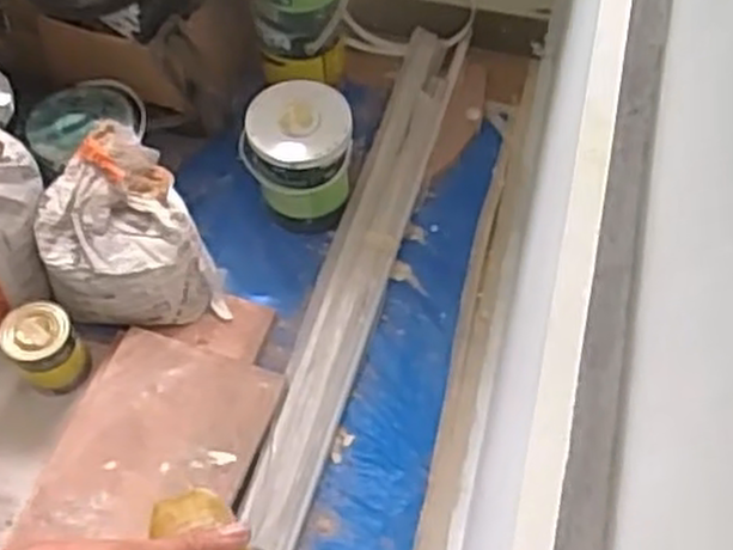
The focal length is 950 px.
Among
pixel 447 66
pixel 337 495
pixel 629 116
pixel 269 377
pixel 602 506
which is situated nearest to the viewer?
pixel 602 506

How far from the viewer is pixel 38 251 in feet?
5.00

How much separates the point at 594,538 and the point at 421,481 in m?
1.14

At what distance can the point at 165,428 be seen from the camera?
162.3 cm

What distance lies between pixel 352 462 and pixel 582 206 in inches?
44.61

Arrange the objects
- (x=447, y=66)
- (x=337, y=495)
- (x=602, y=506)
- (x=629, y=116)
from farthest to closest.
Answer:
(x=447, y=66) > (x=337, y=495) > (x=629, y=116) > (x=602, y=506)

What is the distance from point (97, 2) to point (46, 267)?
1.445 ft

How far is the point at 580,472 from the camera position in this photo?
44.9 centimetres

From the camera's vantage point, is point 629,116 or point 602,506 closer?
point 602,506

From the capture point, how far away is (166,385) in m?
1.61

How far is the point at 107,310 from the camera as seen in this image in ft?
5.01

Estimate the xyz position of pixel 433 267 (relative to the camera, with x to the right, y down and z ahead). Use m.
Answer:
(0.120, -0.013, 1.689)

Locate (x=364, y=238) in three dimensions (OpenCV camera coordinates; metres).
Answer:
(-0.003, -0.062, 1.651)

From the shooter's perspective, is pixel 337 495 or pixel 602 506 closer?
pixel 602 506

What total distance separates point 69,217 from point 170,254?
16.2 centimetres

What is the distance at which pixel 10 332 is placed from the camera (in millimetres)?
1506

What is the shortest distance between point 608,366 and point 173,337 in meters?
1.21

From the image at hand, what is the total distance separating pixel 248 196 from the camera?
1.78m

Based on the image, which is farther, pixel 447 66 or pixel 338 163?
pixel 447 66

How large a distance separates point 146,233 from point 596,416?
3.908 ft

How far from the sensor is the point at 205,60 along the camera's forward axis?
1.76 metres

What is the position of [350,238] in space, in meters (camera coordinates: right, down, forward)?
(-0.026, -0.062, 1.661)

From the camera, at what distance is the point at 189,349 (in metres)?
1.61
